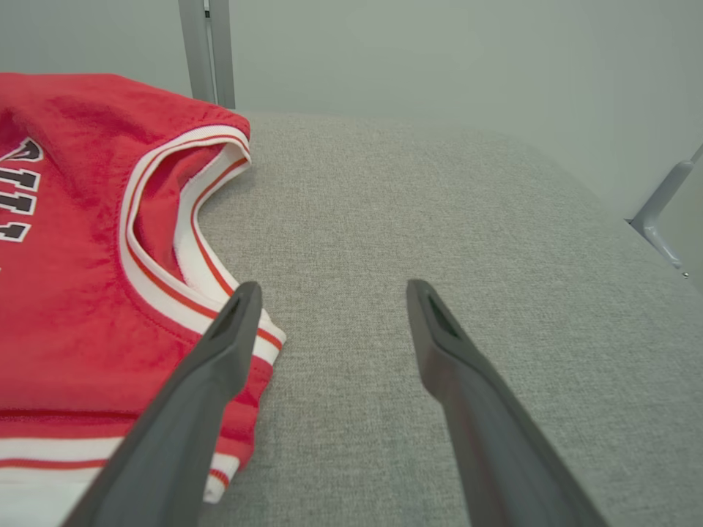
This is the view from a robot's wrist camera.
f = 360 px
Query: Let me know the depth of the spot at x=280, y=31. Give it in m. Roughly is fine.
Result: around 0.58 m
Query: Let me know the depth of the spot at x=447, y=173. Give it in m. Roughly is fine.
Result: around 0.32 m
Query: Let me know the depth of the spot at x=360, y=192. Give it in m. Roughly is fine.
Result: around 0.27 m
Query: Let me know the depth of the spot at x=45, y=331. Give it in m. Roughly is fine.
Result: around 0.14 m
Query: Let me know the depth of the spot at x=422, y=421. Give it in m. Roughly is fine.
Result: around 0.15 m
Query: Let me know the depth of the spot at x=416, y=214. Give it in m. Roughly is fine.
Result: around 0.26 m
